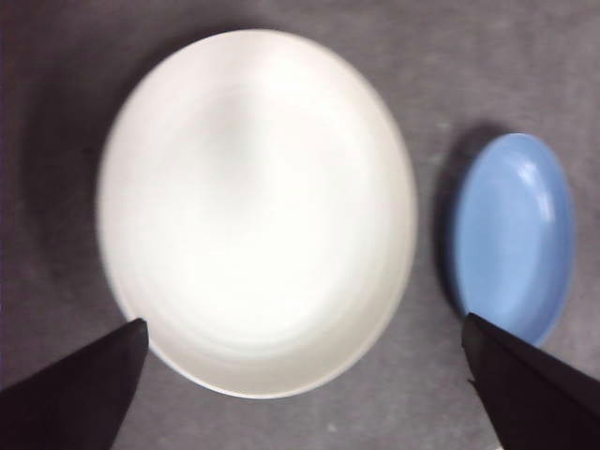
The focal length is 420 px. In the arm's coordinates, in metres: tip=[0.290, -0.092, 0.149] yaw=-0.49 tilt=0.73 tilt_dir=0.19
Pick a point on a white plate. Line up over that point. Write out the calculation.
White plate: at (259, 211)
Where the gripper would land: (176, 298)
Offset right in the picture ≈ 0.050 m
Offset up in the picture ≈ 0.048 m
Picture right, in the arm's axes = (cos(yaw), sin(yaw)) = (cos(-0.49), sin(-0.49)) = (0.882, -0.471)
Picture up, in the arm's axes = (-sin(yaw), cos(yaw)) = (0.471, 0.882)
Move = offset right * picture right + offset up * picture up = 0.050 * (0.882, -0.471) + 0.048 * (0.471, 0.882) = (0.067, 0.019) m
Target = tip + move = (0.290, -0.092) + (0.067, 0.019) = (0.357, -0.073) m
Distance to move = sqrt(0.067^2 + 0.019^2) = 0.070 m
Lined up to begin with (within 0.02 m)? 0.070 >= 0.02, so no
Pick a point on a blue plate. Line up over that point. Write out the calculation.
Blue plate: at (513, 234)
Where the gripper would land: (176, 298)
Offset right in the picture ≈ 0.328 m
Offset up in the picture ≈ 0.041 m
Picture right, in the arm's axes = (cos(yaw), sin(yaw)) = (cos(-0.49), sin(-0.49)) = (0.882, -0.471)
Picture up, in the arm's axes = (-sin(yaw), cos(yaw)) = (0.471, 0.882)
Move = offset right * picture right + offset up * picture up = 0.328 * (0.882, -0.471) + 0.041 * (0.471, 0.882) = (0.309, -0.118) m
Target = tip + move = (0.290, -0.092) + (0.309, -0.118) = (0.599, -0.210) m
Distance to move = sqrt(0.309^2 + (-0.118)^2) = 0.331 m
Lined up to begin with (within 0.02 m)? 0.331 >= 0.02, so no
